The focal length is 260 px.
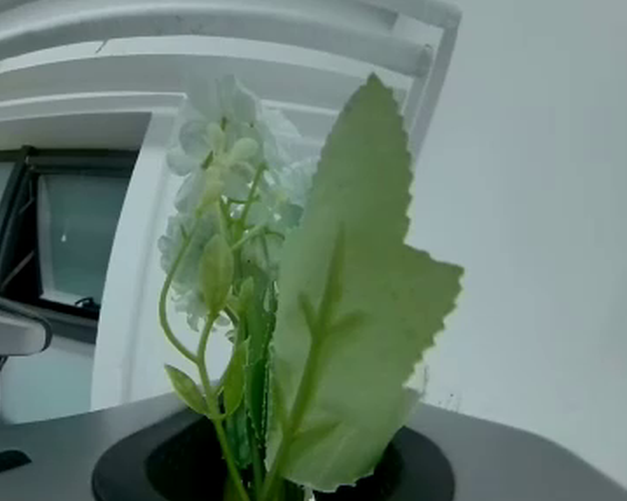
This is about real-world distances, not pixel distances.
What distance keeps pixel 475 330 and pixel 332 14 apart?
109.3 cm

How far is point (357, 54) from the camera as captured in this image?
843mm

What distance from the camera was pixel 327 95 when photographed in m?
1.06

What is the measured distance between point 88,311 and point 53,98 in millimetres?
1150

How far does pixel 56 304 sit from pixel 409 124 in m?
2.09

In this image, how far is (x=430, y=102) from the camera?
870 millimetres

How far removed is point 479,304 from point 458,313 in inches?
3.09

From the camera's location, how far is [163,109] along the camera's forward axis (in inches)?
33.45

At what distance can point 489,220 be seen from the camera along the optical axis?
593mm

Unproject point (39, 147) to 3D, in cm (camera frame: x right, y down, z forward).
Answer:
(-148.1, -57.0, 93.5)

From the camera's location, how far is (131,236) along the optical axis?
0.73m

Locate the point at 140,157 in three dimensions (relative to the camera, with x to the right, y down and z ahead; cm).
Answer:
(-61.4, -33.6, 79.5)

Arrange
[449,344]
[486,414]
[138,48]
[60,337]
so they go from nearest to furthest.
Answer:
[486,414]
[449,344]
[138,48]
[60,337]

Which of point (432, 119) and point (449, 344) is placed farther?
point (432, 119)

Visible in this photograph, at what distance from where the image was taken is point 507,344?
0.49 m

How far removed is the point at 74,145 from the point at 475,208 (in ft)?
5.67

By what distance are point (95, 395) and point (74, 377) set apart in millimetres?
675

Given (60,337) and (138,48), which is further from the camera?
(60,337)

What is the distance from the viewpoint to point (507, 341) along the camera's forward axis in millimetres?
492

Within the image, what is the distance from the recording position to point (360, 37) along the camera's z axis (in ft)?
2.56

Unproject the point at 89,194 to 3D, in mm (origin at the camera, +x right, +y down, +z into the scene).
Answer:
(-1194, -302, 1109)

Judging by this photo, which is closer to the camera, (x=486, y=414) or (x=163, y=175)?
(x=486, y=414)

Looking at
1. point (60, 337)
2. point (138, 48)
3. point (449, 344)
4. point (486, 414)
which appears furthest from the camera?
point (60, 337)
